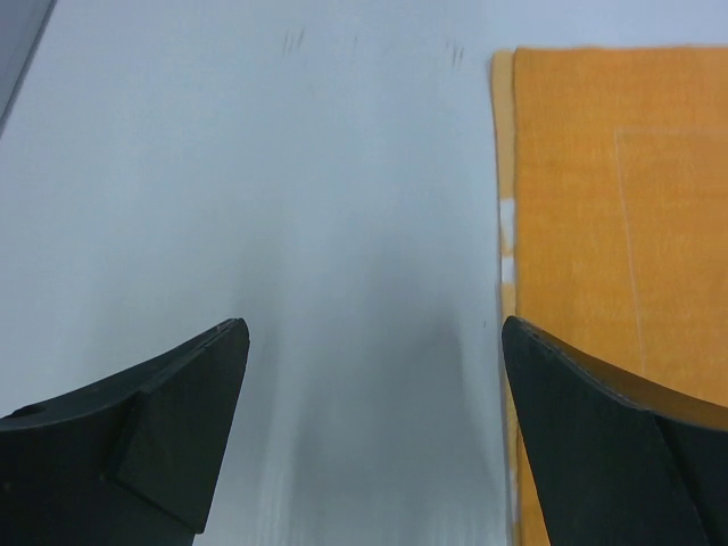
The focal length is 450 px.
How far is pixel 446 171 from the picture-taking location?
0.213 metres

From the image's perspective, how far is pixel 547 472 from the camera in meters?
0.110

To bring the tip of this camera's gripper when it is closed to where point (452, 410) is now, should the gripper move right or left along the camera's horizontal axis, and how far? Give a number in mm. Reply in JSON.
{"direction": "right", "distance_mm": 32}

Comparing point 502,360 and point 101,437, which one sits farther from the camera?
point 502,360

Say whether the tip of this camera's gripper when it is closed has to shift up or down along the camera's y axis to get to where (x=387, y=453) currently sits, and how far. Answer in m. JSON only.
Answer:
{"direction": "down", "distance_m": 0.051}

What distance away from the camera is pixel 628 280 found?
184 millimetres

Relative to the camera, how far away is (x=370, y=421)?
0.583 feet

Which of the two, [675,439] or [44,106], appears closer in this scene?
[675,439]

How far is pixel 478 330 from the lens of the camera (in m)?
0.185

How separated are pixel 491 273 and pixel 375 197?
0.213 feet

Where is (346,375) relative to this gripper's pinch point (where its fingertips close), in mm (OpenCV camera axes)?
(-11, 23, 36)

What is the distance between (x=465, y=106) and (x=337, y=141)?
0.068 m

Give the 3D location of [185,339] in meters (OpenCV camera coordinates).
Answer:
(-0.082, 0.029, 0.198)

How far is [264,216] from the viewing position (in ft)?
0.706

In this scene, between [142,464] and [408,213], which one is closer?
[142,464]

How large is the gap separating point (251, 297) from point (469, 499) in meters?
0.122

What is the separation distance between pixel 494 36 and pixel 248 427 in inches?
9.09

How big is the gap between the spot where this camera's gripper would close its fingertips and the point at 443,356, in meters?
0.047

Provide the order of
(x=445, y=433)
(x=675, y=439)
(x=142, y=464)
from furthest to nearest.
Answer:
(x=445, y=433) > (x=142, y=464) > (x=675, y=439)

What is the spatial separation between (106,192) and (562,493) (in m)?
0.244

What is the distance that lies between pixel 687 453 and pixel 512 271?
135 mm

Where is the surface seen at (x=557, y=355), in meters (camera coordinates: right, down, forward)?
(0.045, 0.020, 0.106)

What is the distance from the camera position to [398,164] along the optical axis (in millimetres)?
217

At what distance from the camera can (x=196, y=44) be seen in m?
0.263

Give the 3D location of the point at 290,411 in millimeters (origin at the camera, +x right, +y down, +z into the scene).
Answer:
(-33, 57, 183)

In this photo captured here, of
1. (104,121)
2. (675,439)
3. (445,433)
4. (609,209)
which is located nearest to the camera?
(675,439)

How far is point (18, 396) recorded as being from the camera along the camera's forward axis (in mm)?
199
